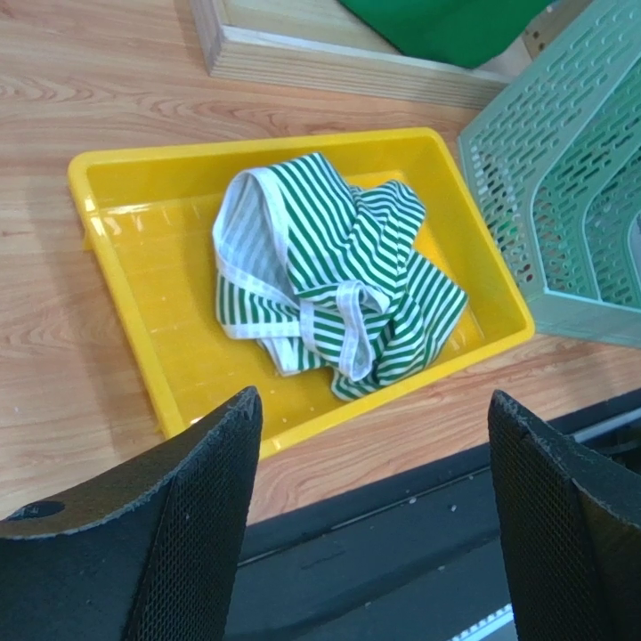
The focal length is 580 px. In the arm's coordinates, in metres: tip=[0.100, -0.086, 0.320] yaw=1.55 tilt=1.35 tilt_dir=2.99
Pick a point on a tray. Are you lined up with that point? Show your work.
Tray: at (134, 254)
Where the gripper would land if lowered straight down: (148, 520)
Gap right in the image ≈ -0.044 m
Gap up in the image ≈ 0.200 m
Image right, in the arm's axes = (cos(yaw), sin(yaw)) = (cos(1.55), sin(1.55)) = (0.021, 1.000)
Image up, in the arm's axes = (-sin(yaw), cos(yaw)) = (-1.000, 0.021)
Move = gap right × image right + gap up × image up = -0.044 × (0.021, 1.000) + 0.200 × (-1.000, 0.021) = (-0.201, -0.040) m
Goal = tip + move = (0.100, -0.086) + (-0.201, -0.040) = (-0.101, -0.126) m
Length of the move = √((-0.201)² + (-0.040)²) = 0.205 m
Lined up (within 0.02 m)? 0.205 ≥ 0.02, so no
